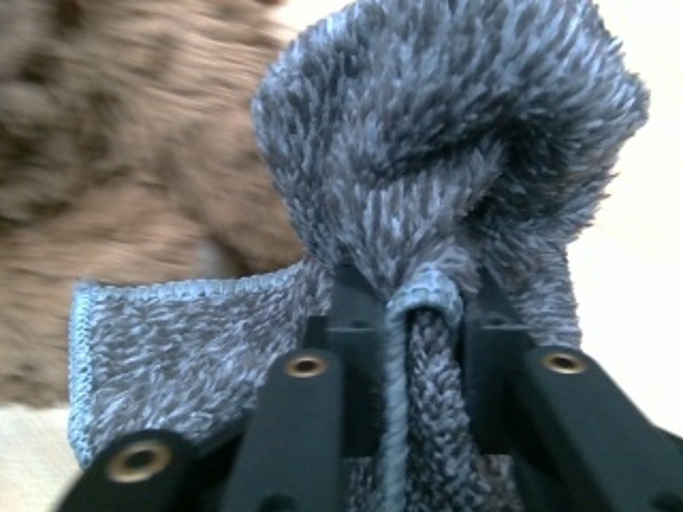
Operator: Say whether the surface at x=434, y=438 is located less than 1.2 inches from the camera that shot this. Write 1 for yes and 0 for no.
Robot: 0
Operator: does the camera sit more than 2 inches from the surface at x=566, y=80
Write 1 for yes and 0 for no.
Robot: 1
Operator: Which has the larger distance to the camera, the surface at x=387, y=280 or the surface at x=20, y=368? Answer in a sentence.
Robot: The surface at x=20, y=368 is further away.
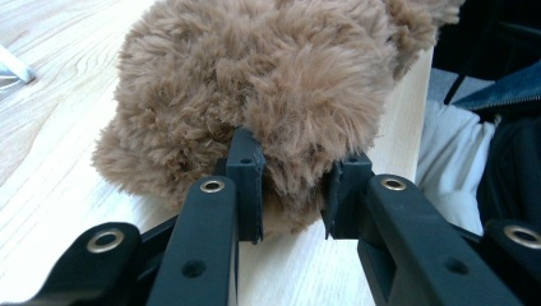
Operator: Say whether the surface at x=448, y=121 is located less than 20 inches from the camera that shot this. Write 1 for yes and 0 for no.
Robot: 1
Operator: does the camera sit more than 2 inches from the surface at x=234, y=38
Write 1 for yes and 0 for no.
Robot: 1
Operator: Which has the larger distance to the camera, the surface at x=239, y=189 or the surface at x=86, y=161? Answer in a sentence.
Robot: The surface at x=86, y=161 is further away.
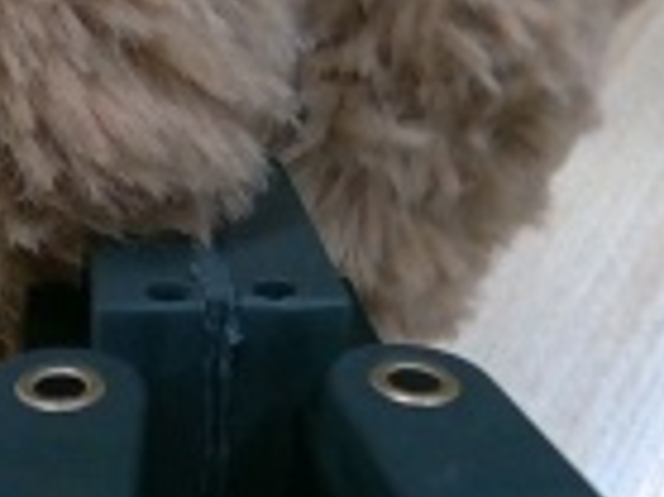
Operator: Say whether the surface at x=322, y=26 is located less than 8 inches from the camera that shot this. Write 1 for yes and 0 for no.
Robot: 1
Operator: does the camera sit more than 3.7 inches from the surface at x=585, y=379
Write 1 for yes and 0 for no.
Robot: 1
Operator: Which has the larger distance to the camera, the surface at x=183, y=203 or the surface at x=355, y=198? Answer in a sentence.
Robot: The surface at x=355, y=198 is further away.
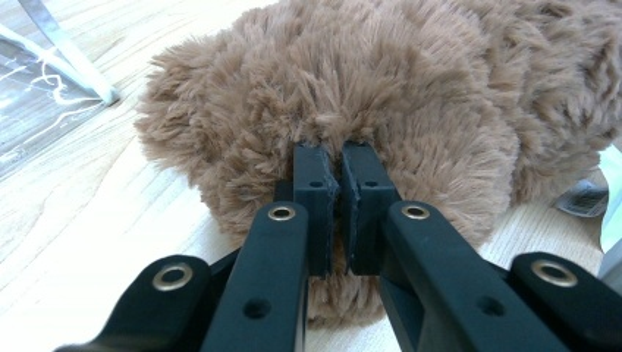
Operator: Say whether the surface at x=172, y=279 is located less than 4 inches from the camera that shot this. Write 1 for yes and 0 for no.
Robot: 1
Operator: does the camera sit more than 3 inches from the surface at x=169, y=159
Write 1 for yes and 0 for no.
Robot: 1
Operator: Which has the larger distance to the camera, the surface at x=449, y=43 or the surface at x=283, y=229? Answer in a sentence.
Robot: The surface at x=449, y=43 is further away.
